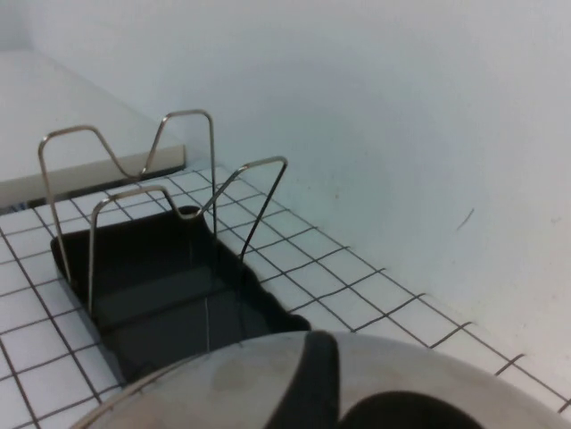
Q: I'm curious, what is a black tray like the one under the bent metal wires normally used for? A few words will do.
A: Holding or catching things
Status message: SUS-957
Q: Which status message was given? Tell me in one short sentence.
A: The status message is SUS-957.
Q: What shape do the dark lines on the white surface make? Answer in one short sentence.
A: They cross each other to make a grid of four-sided cells.
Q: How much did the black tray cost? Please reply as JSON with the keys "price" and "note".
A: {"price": null, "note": "The photo can't show what the tray cost."}
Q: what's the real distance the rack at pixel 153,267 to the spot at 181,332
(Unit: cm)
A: 10.0 centimetres.
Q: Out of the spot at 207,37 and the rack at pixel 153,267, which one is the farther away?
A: The spot at 207,37.
